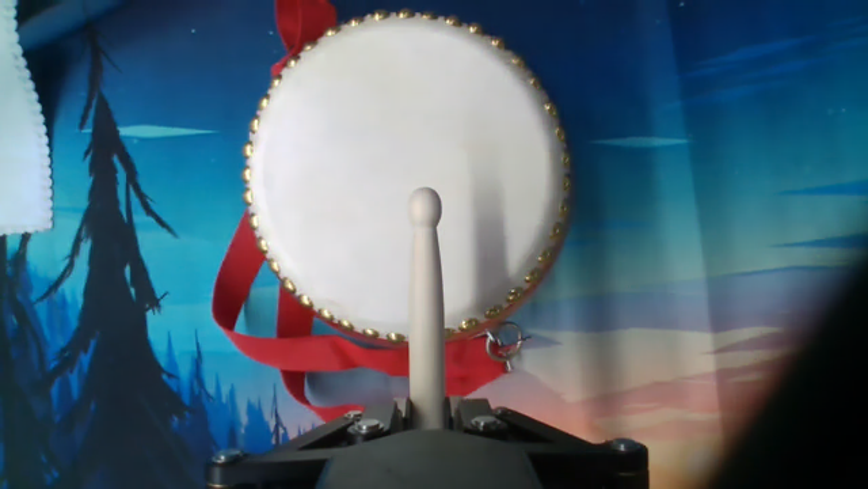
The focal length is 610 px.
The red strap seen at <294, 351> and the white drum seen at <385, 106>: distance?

Straight line: 0.180 m.

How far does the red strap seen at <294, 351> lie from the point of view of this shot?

I'd estimate 0.398 m.

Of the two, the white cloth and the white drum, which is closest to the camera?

the white drum

